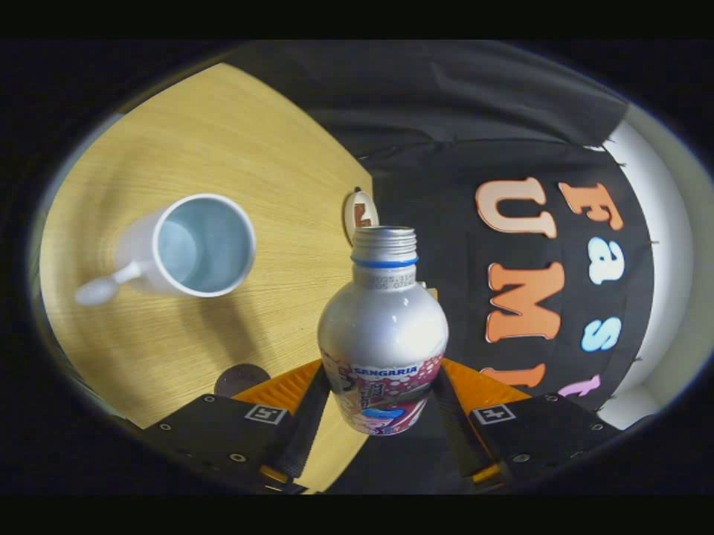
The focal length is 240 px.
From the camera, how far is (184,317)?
18.5 centimetres

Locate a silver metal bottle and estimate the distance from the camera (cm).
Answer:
[382, 327], 9.8 cm

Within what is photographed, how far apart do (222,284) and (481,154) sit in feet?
3.512

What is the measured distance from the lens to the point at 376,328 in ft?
0.322

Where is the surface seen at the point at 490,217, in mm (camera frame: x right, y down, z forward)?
(497, -221, 782)

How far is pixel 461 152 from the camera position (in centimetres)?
84.5

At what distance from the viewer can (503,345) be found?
0.732m

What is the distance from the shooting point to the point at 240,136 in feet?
0.842

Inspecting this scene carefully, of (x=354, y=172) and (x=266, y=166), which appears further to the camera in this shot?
(x=354, y=172)

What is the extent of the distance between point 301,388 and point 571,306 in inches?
41.13

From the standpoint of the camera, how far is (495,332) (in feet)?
2.466

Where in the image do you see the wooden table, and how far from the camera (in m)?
[221, 148], 0.229 m

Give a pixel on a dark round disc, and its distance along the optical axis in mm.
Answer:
(241, 379), 241 mm

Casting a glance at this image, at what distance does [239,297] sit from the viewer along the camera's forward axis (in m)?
0.274

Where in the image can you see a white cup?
(194, 247)

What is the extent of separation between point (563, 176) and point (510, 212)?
39.8 cm

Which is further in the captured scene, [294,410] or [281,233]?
[281,233]

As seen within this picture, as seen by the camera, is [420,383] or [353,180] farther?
[353,180]

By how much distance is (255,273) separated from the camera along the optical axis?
0.309m

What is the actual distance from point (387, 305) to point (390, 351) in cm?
2.3

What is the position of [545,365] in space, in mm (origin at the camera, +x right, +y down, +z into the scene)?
(736, 446, 642)

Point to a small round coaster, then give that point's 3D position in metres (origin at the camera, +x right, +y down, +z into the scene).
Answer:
(361,214), at (0.011, -0.185, 0.714)
